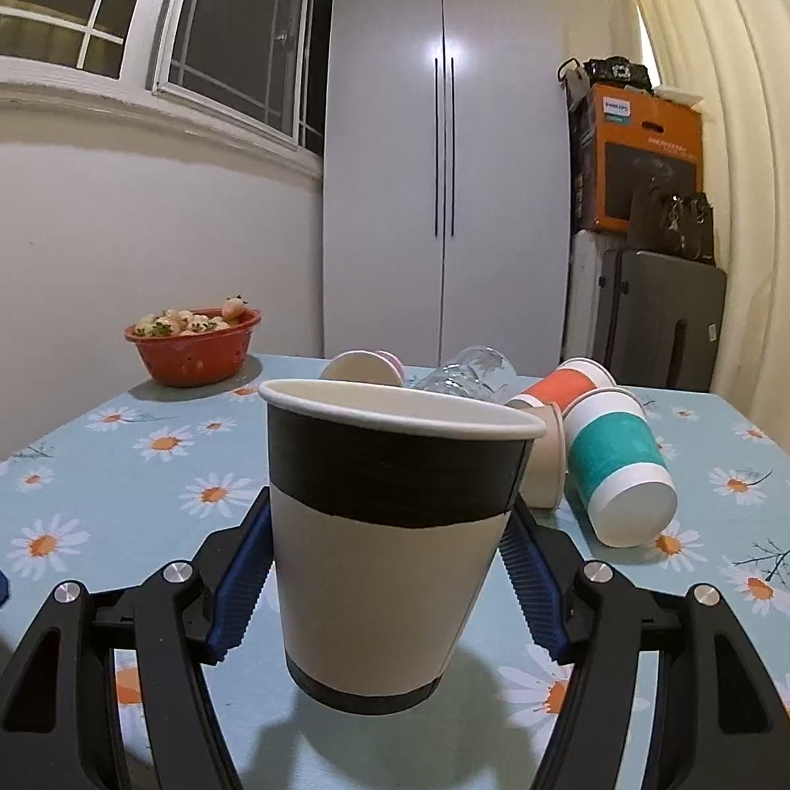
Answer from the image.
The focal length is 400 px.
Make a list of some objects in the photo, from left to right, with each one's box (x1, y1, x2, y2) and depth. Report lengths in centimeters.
1. red bowl: [124, 308, 261, 387]; 43.6 cm
2. clear plastic cup: [411, 346, 517, 404]; 31.6 cm
3. orange and white cup: [509, 358, 616, 412]; 30.6 cm
4. plain beige cup: [514, 404, 566, 509]; 21.4 cm
5. teal and white cup: [563, 387, 677, 547]; 19.5 cm
6. orange cardboard box: [573, 83, 703, 233]; 96.4 cm
7. black handbag: [627, 180, 715, 265]; 90.4 cm

